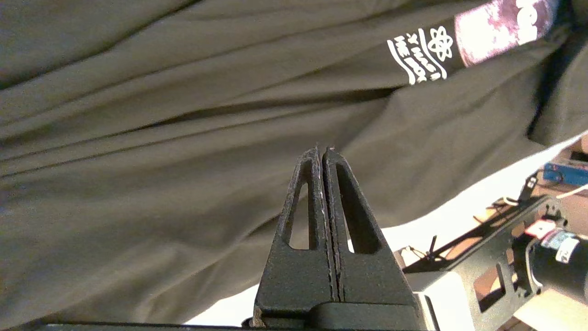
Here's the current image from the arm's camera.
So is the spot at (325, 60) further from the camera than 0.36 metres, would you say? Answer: no
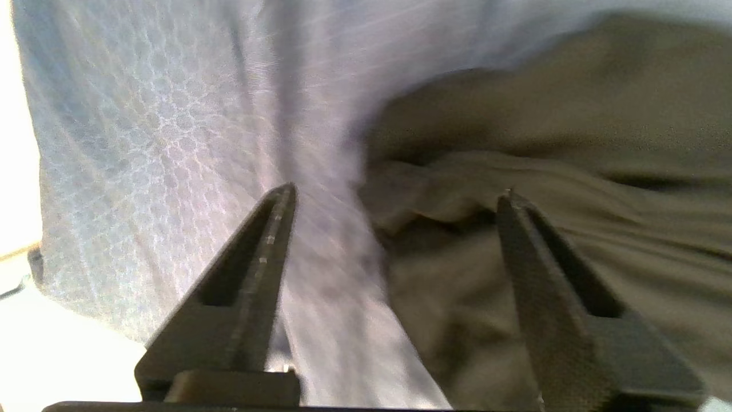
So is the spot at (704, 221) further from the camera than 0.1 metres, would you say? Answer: yes
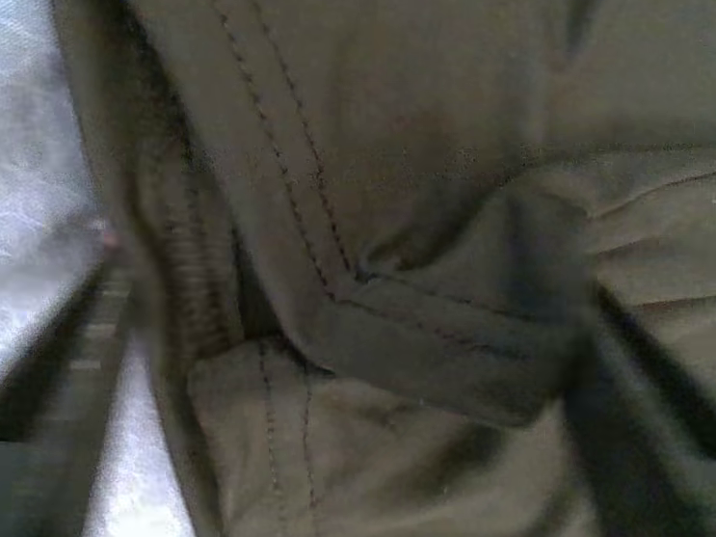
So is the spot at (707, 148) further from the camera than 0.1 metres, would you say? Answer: yes
